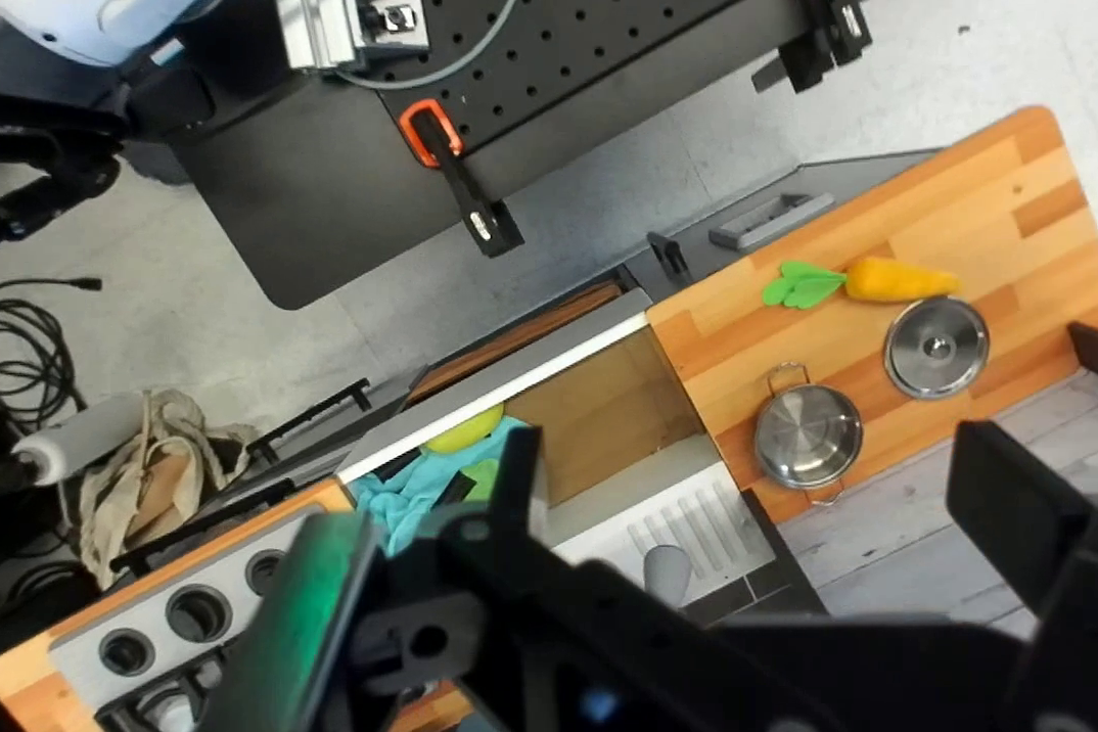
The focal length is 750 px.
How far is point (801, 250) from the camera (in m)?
0.643
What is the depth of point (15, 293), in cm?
122.3
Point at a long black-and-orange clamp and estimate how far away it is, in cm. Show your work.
Position in the image: (436, 144)
Endpoints: (411, 105), (505, 251)
Span in pixels = √((505 − 411)² + (251 − 105)²) = 174 px
True span ≈ 10.8 cm
Distance = focal length × true span / span in pixels = 750 × 10.8 / 174 = 46.6 cm
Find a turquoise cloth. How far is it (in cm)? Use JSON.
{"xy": [395, 499], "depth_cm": 72.8}
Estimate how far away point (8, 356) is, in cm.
123.5
